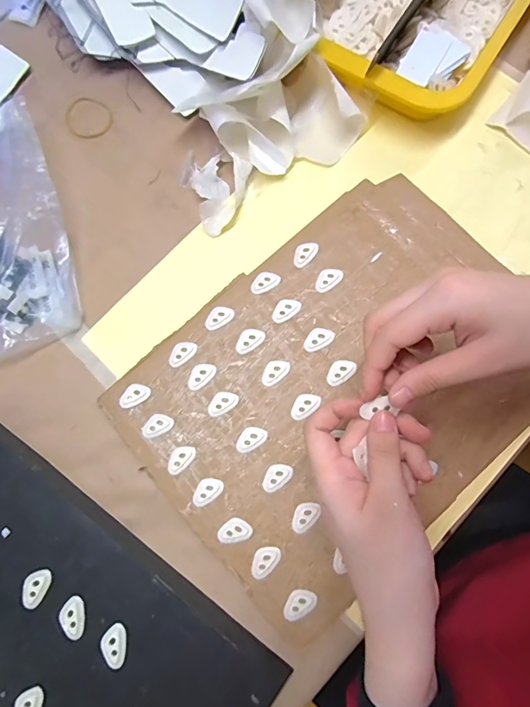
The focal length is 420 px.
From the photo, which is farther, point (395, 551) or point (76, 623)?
point (76, 623)

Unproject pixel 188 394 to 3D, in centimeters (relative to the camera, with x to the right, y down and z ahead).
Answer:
(-6.1, 3.3, 34.0)

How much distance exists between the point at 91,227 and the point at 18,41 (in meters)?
0.221

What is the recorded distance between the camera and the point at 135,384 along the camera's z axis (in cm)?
34.3

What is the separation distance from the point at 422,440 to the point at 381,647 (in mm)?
114

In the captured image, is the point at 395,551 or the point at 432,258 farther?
the point at 432,258

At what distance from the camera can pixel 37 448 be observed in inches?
13.36

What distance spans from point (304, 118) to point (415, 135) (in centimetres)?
10.2

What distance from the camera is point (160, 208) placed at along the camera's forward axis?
37.7 centimetres

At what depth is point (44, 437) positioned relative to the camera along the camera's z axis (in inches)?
13.39

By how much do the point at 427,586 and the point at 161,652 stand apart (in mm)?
186

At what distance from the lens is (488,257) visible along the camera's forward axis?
351 millimetres

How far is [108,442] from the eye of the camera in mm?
336

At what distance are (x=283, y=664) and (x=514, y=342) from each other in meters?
0.265

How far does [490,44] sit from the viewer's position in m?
0.350

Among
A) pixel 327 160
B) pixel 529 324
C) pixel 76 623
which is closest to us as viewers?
pixel 529 324

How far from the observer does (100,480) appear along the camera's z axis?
33.0 cm

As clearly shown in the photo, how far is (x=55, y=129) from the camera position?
39.3 cm

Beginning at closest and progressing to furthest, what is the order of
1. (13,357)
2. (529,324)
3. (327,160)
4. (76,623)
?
1. (529,324)
2. (76,623)
3. (13,357)
4. (327,160)

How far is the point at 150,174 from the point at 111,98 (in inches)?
3.53

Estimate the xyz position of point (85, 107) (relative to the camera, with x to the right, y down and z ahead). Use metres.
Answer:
(-0.169, -0.232, 0.397)

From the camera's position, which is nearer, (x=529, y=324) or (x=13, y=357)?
(x=529, y=324)

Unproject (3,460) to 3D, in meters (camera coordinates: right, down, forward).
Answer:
(-0.194, 0.079, 0.312)
